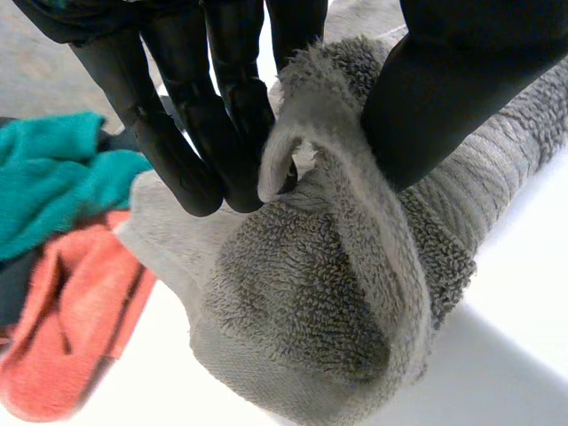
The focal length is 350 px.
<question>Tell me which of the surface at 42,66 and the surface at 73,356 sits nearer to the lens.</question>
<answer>the surface at 73,356</answer>
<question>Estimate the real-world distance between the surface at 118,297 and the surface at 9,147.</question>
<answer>222 mm</answer>
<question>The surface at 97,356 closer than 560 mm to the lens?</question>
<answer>yes</answer>
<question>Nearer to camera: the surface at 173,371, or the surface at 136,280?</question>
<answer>the surface at 173,371</answer>
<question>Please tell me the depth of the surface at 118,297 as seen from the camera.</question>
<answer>269 mm</answer>
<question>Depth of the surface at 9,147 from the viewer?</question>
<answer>355 mm</answer>
